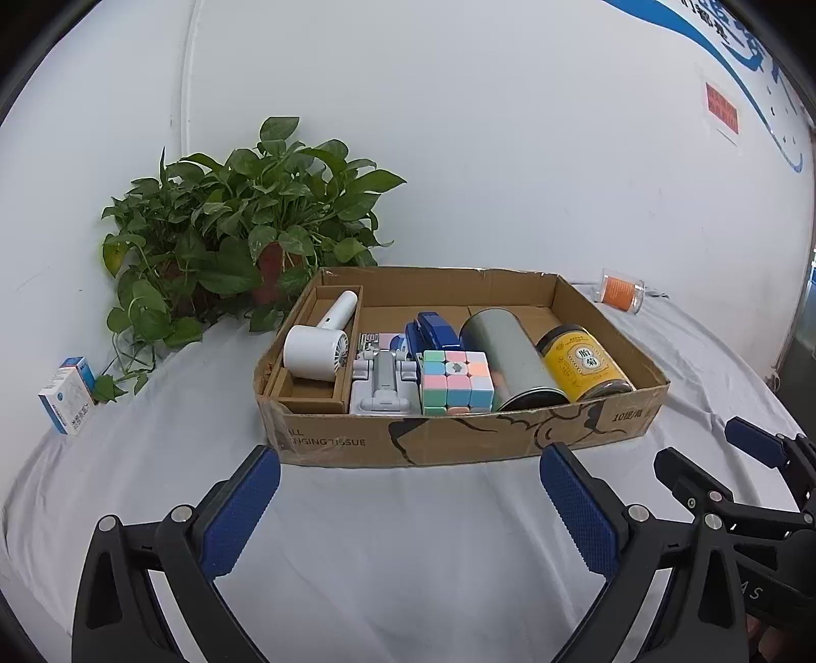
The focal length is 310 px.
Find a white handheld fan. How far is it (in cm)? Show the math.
Location: (316, 347)
Edge pixels: (291, 327), (348, 338)
Apparent size = √((348 − 291)² + (338 − 327)²) = 58 px
True size ≈ 5.9 cm
Depth = focal length × true size ÷ apparent size = 310 × 5.9 ÷ 58 = 31.5 cm
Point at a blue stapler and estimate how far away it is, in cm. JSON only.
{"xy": [434, 332], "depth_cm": 34.5}
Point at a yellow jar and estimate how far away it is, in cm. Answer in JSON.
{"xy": [584, 365], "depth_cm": 26.3}
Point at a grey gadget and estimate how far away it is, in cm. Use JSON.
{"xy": [383, 383], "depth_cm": 27.4}
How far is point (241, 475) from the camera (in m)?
0.080
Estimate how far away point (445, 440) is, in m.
0.250
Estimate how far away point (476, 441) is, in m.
0.253
